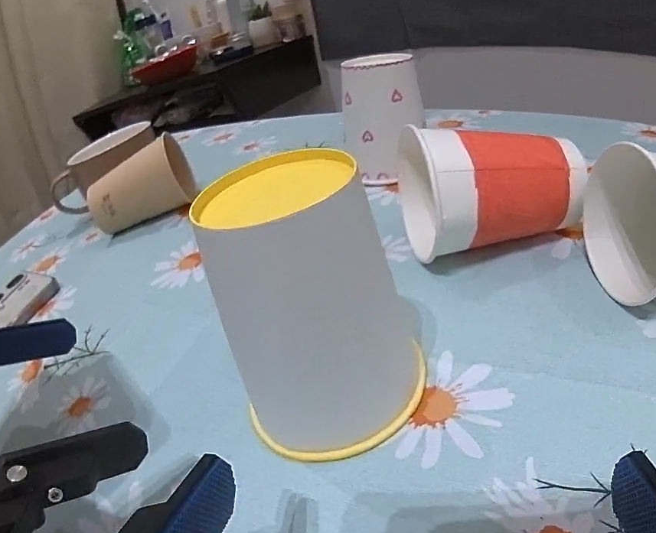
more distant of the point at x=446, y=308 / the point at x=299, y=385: the point at x=446, y=308
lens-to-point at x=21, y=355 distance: 19.7 cm
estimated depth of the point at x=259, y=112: 97.7 cm
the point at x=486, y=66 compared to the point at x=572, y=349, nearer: the point at x=572, y=349
